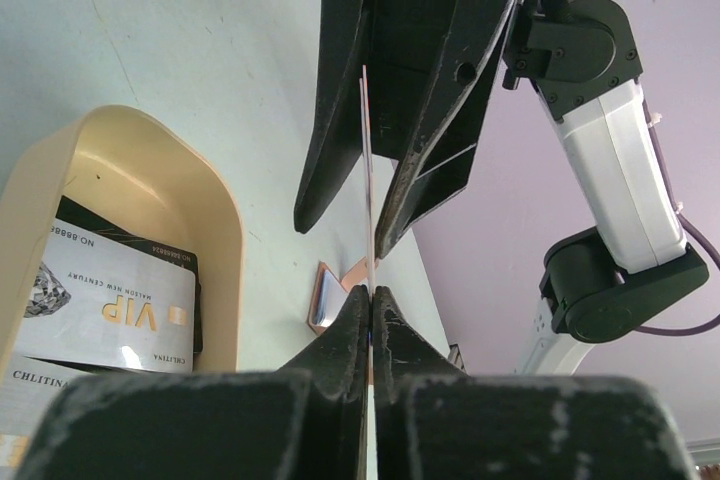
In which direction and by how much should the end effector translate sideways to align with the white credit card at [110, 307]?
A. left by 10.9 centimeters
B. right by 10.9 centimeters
A. left by 10.9 centimeters
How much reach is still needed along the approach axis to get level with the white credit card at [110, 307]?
1.1 centimeters
